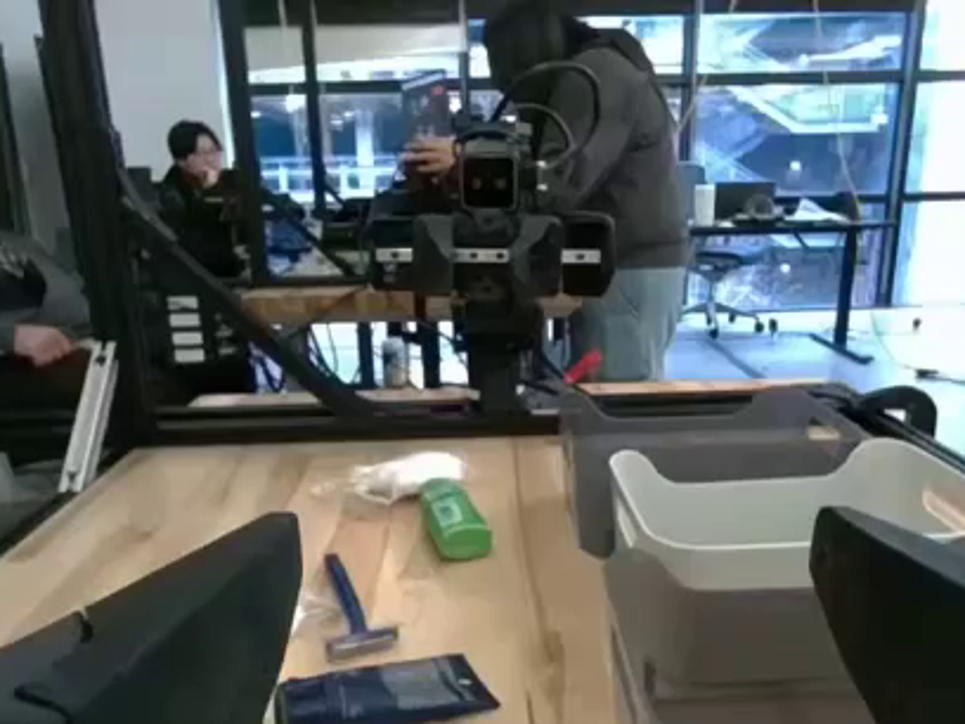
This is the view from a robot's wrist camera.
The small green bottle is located 42 centimetres from the end effector's fingertips.
